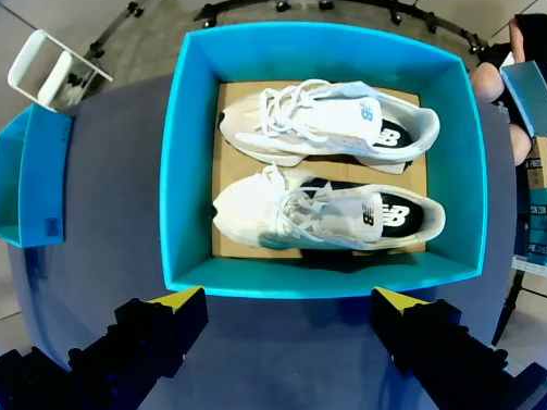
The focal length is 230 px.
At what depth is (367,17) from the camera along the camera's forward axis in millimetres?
1097

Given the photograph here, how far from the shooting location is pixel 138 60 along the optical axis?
1199 mm

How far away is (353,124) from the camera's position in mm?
236

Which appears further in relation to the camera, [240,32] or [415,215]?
[415,215]

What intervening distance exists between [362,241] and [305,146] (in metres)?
0.13

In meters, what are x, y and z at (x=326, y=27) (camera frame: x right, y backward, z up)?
(0.057, -0.201, 0.206)

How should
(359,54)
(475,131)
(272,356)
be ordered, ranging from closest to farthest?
(475,131) → (359,54) → (272,356)

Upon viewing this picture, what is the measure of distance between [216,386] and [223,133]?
47.0cm

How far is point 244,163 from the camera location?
1.119 feet

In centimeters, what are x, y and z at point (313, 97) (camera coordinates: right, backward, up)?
(4.5, -24.3, 12.6)

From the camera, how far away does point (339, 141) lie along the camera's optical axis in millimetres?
230

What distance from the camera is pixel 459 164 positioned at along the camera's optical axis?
0.23 meters

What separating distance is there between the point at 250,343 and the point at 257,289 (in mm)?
212

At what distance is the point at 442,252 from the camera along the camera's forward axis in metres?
0.28

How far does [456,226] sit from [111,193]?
58.3 cm

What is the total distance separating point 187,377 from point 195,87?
0.52 meters

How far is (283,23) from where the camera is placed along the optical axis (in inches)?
8.03

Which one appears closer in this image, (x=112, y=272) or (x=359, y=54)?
(x=359, y=54)

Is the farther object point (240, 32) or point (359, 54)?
point (359, 54)

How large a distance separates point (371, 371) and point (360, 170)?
0.38 meters

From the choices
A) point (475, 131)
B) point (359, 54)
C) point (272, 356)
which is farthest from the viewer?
point (272, 356)

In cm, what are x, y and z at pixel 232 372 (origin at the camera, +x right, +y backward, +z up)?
(-8.5, -34.6, -31.7)

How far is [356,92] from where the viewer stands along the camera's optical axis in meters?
0.23
